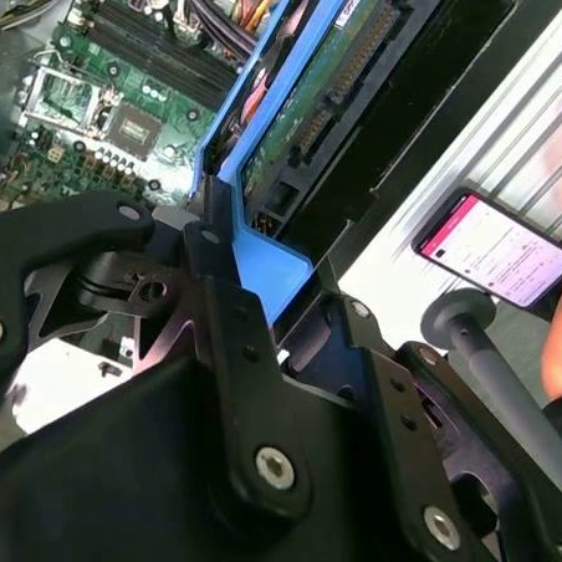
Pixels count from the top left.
Q: What's the phone's width?
A: 7.9cm.
Q: What's the small square chip at pixel (134, 132)'s width?
A: 3.9cm.
Q: distance camera the phone
A: 48.8cm.
Q: the depth at the small square chip at pixel (134, 132)?
A: 43.2cm.
Q: How distant is the small square chip at pixel (134, 132) from the phone at pixel (474, 239)?
A: 34.5cm.
